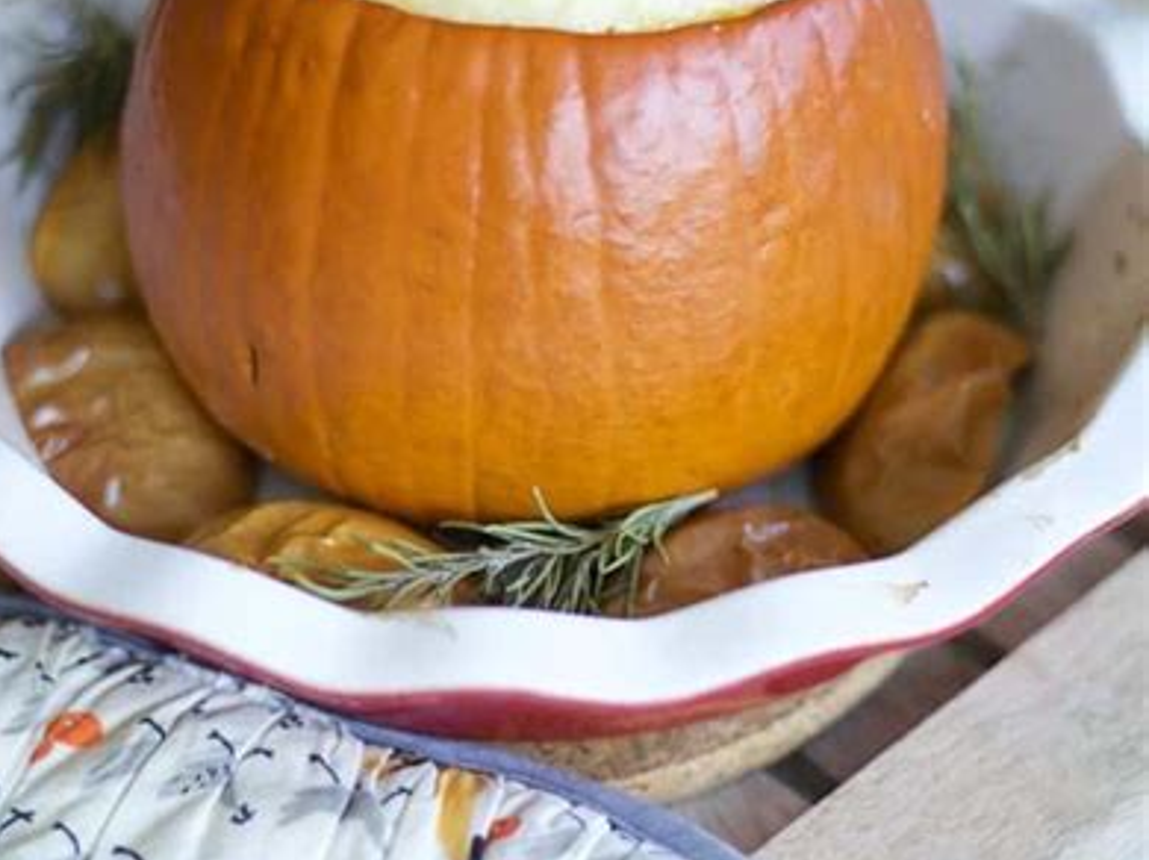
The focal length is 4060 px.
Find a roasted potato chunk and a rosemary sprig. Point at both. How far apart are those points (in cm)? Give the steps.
Roasted potato chunk: at (923, 431), depth ≈ 84.6 cm
Rosemary sprig: at (514, 561), depth ≈ 80.3 cm
Difference in the image plane ≈ 9.0 cm
Depth difference = 84.6 - 80.3 = 4.3 cm
Straight-line distance = √(difference in the image plane² + depth difference²) = √(9.0² + 4.3²) = 10.0 cm
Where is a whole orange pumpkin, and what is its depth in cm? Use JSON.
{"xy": [537, 119], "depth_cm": 76.6}
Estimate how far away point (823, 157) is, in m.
0.79
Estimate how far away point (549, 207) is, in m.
0.77
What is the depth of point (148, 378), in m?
0.86
